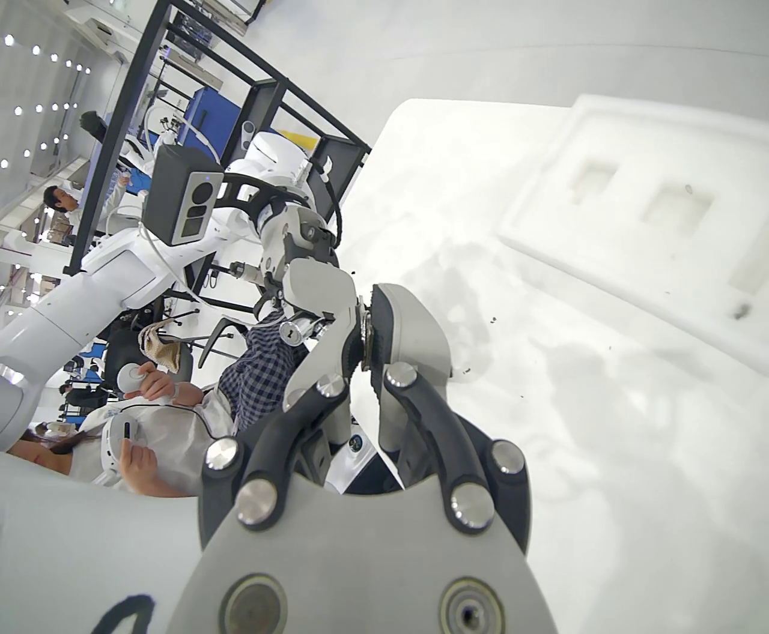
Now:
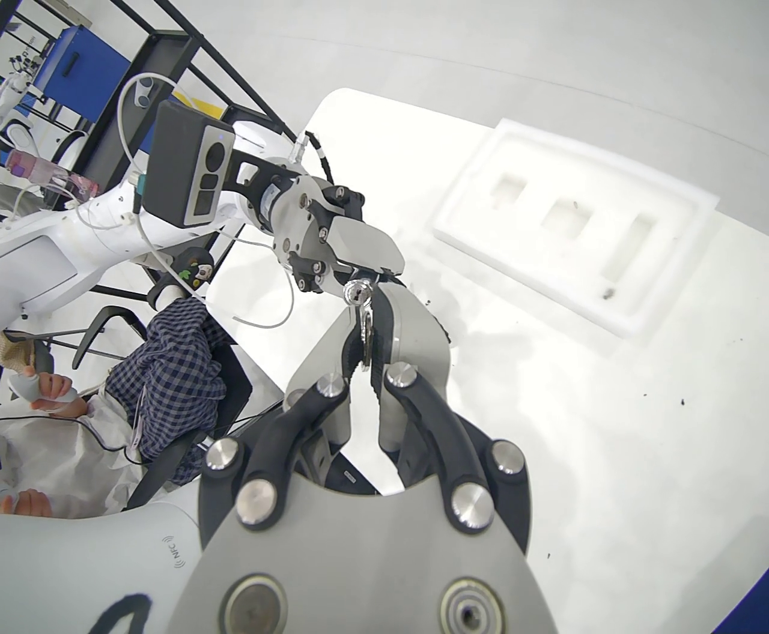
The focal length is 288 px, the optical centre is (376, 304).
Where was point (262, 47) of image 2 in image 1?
[354, 78]
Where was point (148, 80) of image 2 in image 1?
[249, 126]
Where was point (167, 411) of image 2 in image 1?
[252, 411]
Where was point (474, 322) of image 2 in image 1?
[552, 344]
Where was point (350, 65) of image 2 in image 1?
[433, 76]
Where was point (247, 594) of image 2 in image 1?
on the gripper
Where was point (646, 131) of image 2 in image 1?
out of view
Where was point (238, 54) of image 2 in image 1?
[333, 89]
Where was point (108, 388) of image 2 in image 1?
[220, 386]
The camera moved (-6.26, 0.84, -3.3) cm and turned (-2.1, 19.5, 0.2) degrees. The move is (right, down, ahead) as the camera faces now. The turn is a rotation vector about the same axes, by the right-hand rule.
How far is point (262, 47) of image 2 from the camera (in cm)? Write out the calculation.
Match in image 1: (354, 78)
Lens distortion: too large to triangulate
Depth by eye ≈ 177.0 cm
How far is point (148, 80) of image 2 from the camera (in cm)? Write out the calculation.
Match in image 1: (249, 126)
Lens distortion: too large to triangulate
Depth by eye ≈ 75.8 cm
